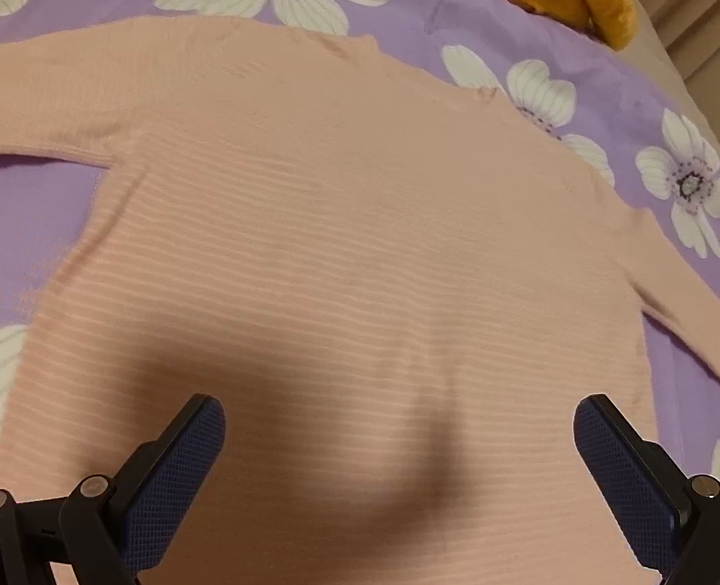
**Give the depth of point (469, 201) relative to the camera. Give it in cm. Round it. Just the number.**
26

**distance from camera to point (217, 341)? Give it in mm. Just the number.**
168

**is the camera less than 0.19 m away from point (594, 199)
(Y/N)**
N.

